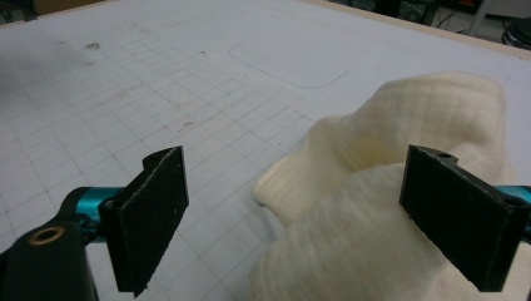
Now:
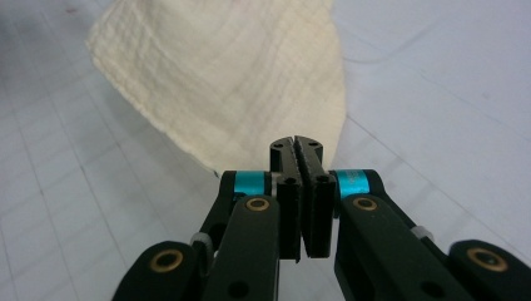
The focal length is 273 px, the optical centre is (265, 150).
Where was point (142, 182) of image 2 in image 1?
hidden
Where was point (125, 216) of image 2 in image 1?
hidden
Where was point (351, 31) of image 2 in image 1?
[304, 74]
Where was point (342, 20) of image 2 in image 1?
[298, 68]
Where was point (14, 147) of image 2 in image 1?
[55, 150]
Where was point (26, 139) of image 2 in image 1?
[66, 145]
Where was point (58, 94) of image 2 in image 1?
[88, 116]
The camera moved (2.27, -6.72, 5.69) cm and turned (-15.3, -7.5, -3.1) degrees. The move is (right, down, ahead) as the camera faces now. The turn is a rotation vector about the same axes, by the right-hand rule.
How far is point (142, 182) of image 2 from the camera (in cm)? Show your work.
Same point in image 1: hidden, so can't triangulate
Estimated depth ≈ 15.2 cm
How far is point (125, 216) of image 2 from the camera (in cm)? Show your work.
Same point in image 1: hidden, so can't triangulate
Estimated depth ≈ 14.3 cm
